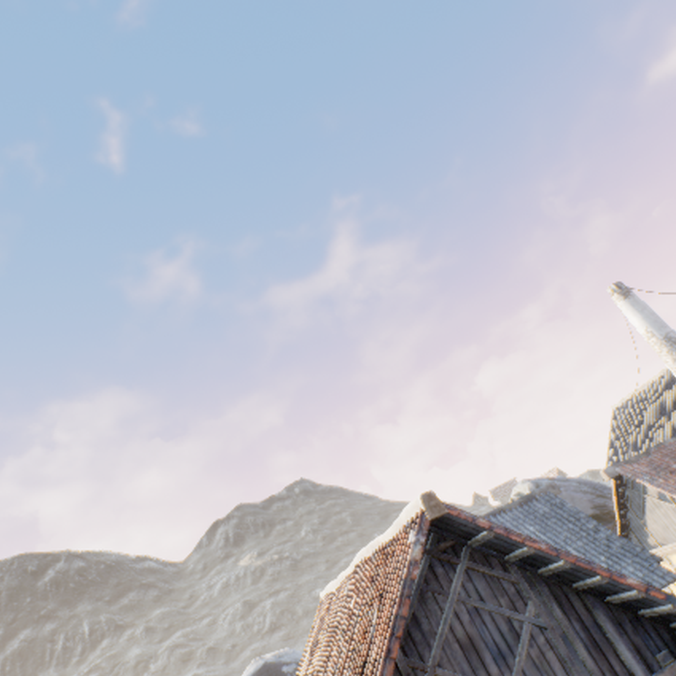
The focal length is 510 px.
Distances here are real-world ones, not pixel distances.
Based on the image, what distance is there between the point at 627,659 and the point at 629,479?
12666 millimetres

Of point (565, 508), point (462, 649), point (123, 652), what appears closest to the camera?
point (462, 649)

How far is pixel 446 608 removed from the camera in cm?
635

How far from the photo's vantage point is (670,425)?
23308 millimetres

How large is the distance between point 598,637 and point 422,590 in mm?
2289

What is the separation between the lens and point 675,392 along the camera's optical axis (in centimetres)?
2422

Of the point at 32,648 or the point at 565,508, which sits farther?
the point at 32,648

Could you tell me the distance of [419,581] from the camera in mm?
6462

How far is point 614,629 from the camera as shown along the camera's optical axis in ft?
21.8

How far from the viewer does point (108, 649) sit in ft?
233

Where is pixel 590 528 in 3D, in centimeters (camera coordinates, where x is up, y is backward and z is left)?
(-519, -1402, -663)

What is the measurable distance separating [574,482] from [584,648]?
21.2 meters

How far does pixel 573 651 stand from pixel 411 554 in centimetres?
245

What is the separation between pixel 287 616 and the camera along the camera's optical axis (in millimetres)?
66344

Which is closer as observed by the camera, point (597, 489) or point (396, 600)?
point (396, 600)

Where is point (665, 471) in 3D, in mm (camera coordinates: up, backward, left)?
(-4400, -17159, -10303)

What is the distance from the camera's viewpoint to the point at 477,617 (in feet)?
20.9

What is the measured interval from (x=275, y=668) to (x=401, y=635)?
28702 millimetres

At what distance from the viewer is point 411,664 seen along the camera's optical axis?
5885 mm

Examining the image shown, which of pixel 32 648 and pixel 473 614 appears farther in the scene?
pixel 32 648

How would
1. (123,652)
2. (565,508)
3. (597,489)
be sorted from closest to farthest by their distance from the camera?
(565,508) < (597,489) < (123,652)

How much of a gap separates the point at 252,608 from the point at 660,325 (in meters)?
70.6

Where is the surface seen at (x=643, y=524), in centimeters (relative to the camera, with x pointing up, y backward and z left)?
(-628, -1757, -994)
